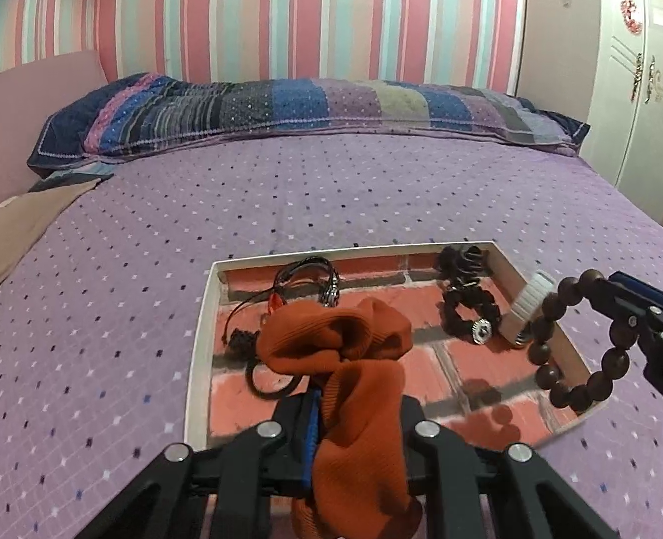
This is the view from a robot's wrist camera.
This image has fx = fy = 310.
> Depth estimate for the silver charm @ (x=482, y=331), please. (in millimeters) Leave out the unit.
263
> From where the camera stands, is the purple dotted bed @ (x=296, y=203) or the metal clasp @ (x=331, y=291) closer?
metal clasp
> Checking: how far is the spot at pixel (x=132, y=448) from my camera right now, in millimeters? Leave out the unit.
175
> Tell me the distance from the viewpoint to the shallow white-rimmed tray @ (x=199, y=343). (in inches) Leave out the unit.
9.0
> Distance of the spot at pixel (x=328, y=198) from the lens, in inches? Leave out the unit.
19.4
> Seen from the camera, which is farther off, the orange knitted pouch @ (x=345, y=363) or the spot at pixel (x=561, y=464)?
spot at pixel (x=561, y=464)
